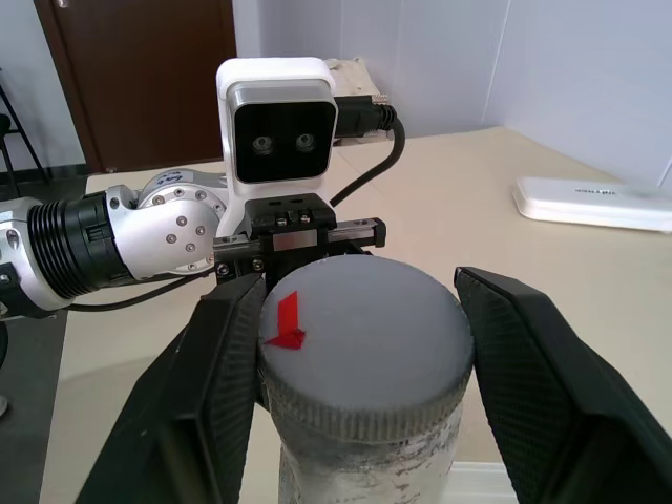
What is the depth value of pixel [322, 305]?
[1] 4.4cm
[2] 9.4cm
2
What is the depth value of pixel [321, 90]?
[1] 16.6cm
[2] 24.1cm
1
What is the depth value of pixel [443, 329]?
[1] 12.9cm
[2] 6.2cm
[3] 8.9cm
3
What is the depth value of pixel [188, 188]?
[1] 24.0cm
[2] 51.8cm
[3] 11.1cm
1
What is the depth value of pixel [305, 293]?
[1] 9.7cm
[2] 5.2cm
[3] 18.1cm
1
What is the depth value of pixel [398, 488]?
[1] 19.5cm
[2] 29.6cm
[3] 8.5cm
[4] 12.9cm
3
Taking depth into account, what's the distance between pixel [305, 293] and pixel [443, 329]?
[1] 3.2cm
[2] 5.3cm
1
Is the camera more than 4cm away from pixel [530, 344]?
[1] No
[2] Yes
2
